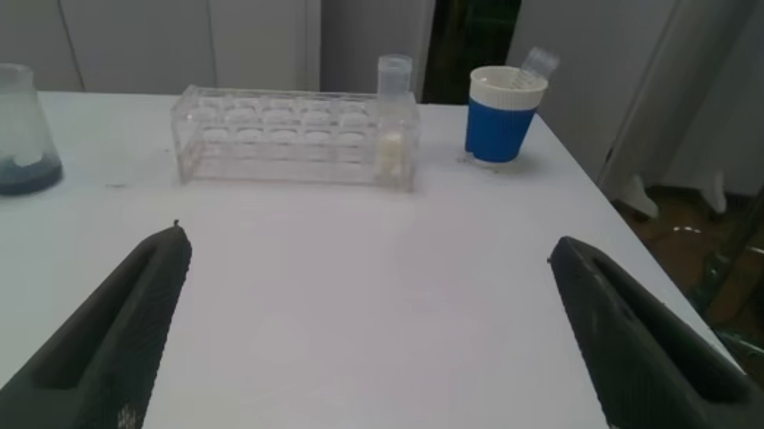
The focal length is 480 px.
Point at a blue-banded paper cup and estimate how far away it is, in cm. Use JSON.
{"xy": [502, 104], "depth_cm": 47.3}
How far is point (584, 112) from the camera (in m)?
1.485
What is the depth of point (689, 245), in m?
1.596
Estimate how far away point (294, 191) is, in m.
0.472
